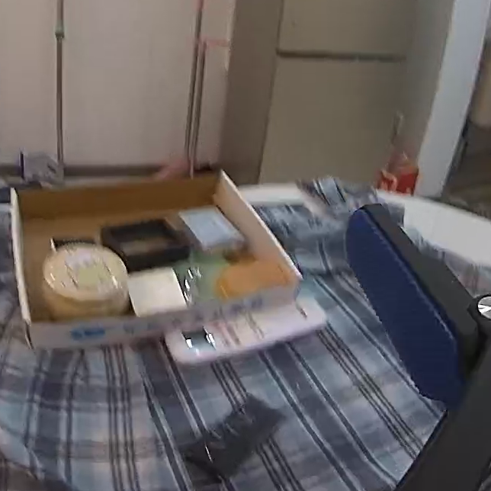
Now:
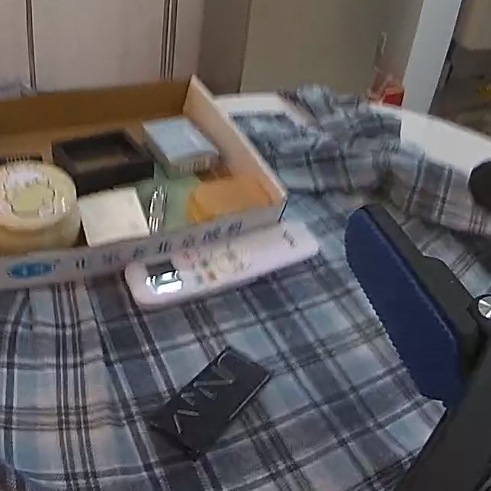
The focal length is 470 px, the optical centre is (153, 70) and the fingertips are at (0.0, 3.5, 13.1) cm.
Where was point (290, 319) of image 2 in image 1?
[300, 376]
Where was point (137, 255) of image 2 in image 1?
[175, 323]
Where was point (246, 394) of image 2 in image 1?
[263, 433]
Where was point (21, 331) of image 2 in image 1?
[78, 382]
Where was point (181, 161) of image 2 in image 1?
[212, 246]
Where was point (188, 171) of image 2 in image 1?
[218, 255]
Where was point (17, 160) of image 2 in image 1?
[73, 242]
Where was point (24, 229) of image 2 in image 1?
[85, 300]
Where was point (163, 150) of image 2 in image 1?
[197, 236]
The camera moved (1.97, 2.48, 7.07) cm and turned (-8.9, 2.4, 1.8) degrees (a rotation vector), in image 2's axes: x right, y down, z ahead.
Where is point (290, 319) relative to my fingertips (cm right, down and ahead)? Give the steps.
Match in image 1: (300, 376)
Lens distortion: too large to triangulate
Depth by eye ~ 27.3 cm
Right of the camera ~ 9.2 cm
Down from the camera ~ 16.7 cm
Offset = (right, down, depth) - fingertips = (9.2, 16.7, 27.3) - (0.0, 3.5, 13.1) = (9.2, 13.2, 14.2) cm
Would closing now pinch that exact spot? no
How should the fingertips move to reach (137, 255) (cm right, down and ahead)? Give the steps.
Match in image 1: (175, 323)
Lens distortion: too large to triangulate
Depth by eye ~ 29.7 cm
Right of the camera ~ -1.1 cm
Down from the camera ~ 12.3 cm
Offset = (right, down, depth) - fingertips = (-1.1, 12.3, 29.7) - (0.0, 3.5, 13.1) = (-1.1, 8.8, 16.6) cm
Would closing now pinch that exact spot? no
